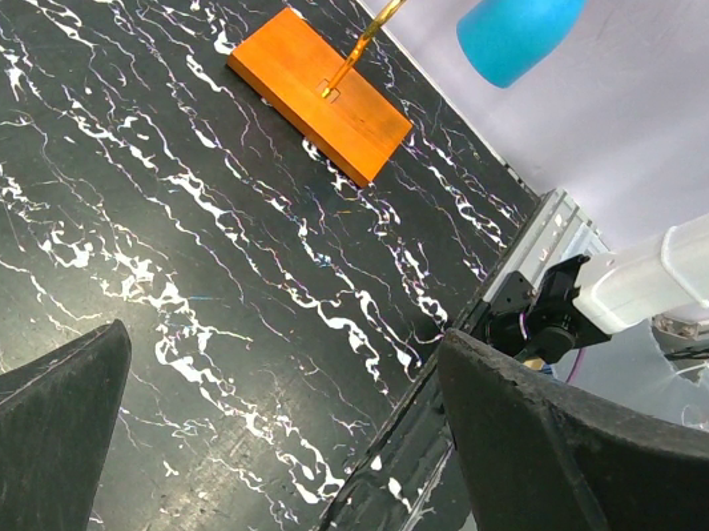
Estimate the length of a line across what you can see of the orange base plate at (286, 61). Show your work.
Actual size ≈ 20.9 cm
Opposite edges: (255, 33), (389, 157)
Apparent size = √((389 − 255)² + (157 − 33)²) = 183 px
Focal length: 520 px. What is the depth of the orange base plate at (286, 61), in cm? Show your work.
Distance = focal length × actual size ÷ apparent size = 520 × 20.9 ÷ 183 = 59.4 cm
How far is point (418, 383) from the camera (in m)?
0.557
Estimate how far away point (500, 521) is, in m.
0.105
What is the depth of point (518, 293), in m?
0.651
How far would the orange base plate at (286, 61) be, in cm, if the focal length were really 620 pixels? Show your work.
Distance = focal length × actual size ÷ apparent size = 620 × 20.9 ÷ 183 = 70.8 cm
